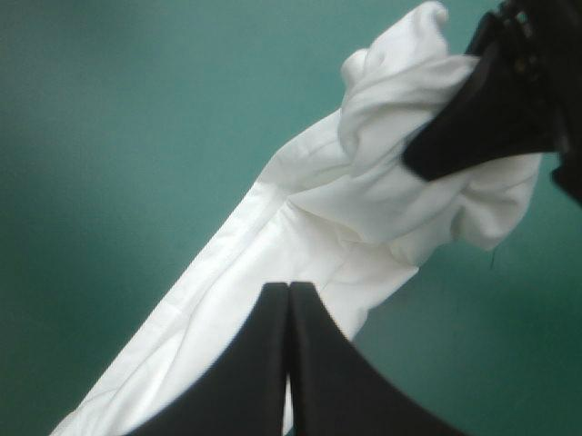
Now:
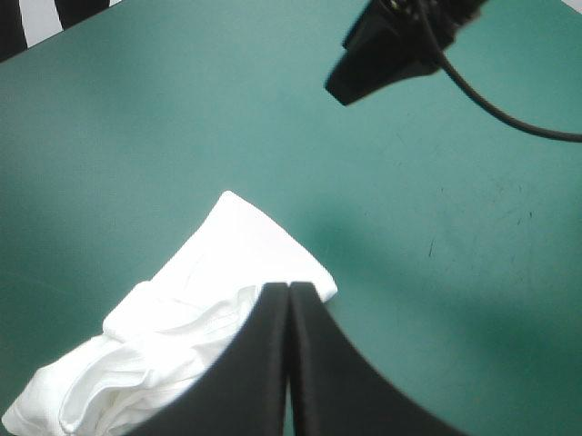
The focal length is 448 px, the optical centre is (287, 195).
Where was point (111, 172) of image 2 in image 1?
[92, 166]
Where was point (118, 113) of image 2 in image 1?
[95, 85]
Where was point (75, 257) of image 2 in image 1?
[55, 281]
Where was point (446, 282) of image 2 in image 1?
[512, 302]
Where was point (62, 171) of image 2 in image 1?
[28, 166]
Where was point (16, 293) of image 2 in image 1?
out of view
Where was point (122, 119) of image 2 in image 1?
[100, 94]
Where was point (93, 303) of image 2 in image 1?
[81, 341]
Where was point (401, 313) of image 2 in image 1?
[459, 343]
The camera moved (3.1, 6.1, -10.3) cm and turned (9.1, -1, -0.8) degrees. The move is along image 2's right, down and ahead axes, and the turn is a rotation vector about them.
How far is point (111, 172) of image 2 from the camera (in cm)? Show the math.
Same point in image 1: (92, 166)
Lens distortion: small
Corrected for the turn = (92, 166) rotated by (-9.1, 1, 0.8) degrees = (101, 235)
Shift in y = 235 − 172 = 63 px
Pixels from centre = 235 − 195 = 40 px
Depth = (focal length × move down − pixels from centre × move ahead) / shift = (448 × 6.1 − 40 × (-10.3)) / 63 = (2732.8 − (-412)) / 63 = 3144.8 / 63 = 49.9 cm
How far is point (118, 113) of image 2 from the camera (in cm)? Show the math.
Same point in image 1: (95, 85)
Lens distortion: small
Corrected for the turn = (95, 85) rotated by (-9.1, 1, 0.8) degrees = (110, 156)
Shift in y = 156 − 113 = 43 px
Pixels from centre = 156 − 195 = -39 px
Depth = (focal length × move down − pixels from centre × move ahead) / shift = (448 × 6.1 − (-39) × (-10.3)) / 43 = (2732.8 − 401.7) / 43 = 2331.1 / 43 = 54.2 cm
